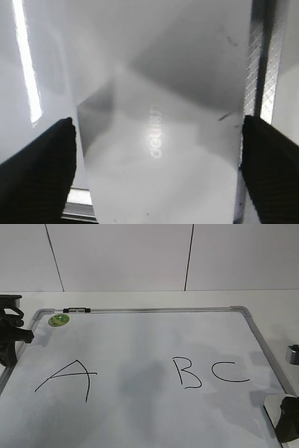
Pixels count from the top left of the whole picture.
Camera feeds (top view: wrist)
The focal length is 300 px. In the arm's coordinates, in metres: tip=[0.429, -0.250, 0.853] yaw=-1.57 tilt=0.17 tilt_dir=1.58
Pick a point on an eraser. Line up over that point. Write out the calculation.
Eraser: pixel (159, 79)
Going straight down, the gripper lands at: (157, 135)
Error right in the image ~ 0.002 m
Error up in the image ~ 0.030 m
Image right, in the arm's axes = (cos(yaw), sin(yaw)) = (cos(-1.57), sin(-1.57)) = (0.001, -1.000)
Image up, in the arm's axes = (-sin(yaw), cos(yaw)) = (1.000, 0.001)
Move = error right * image right + error up * image up = 0.002 * (0.001, -1.000) + 0.030 * (1.000, 0.001) = (0.030, -0.002) m
New position = tip + move = (0.429, -0.250) + (0.030, -0.002) = (0.459, -0.252) m
Length of the move = sqrt(0.030**2 + (-0.002)**2) = 0.030 m
Lined up already (within 0.02 m)? 0.030 >= 0.02, so no
